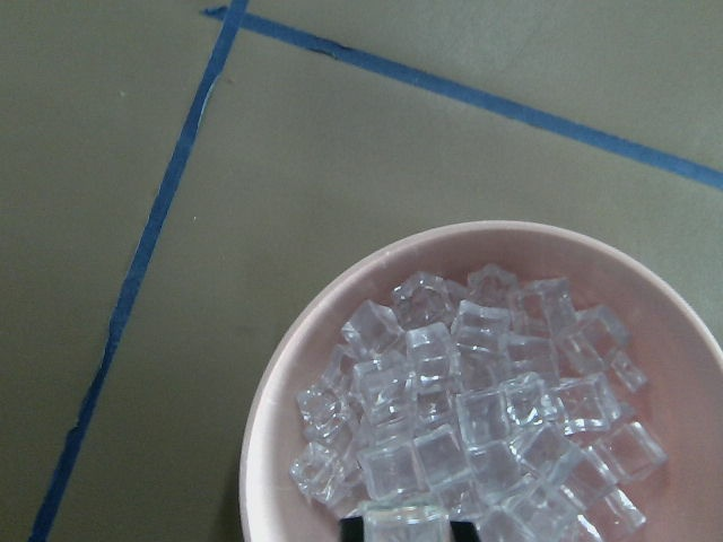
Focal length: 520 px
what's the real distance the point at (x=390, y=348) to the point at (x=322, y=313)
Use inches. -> Best guess: 1.9 inches.
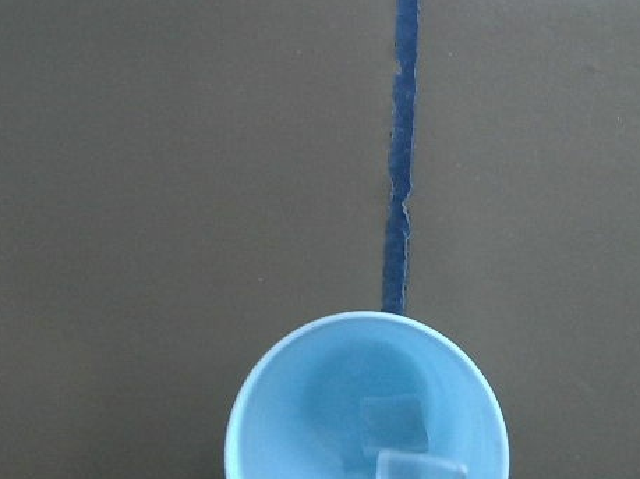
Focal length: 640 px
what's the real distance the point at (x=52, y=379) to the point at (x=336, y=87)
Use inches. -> Best guess: 6.6 inches.
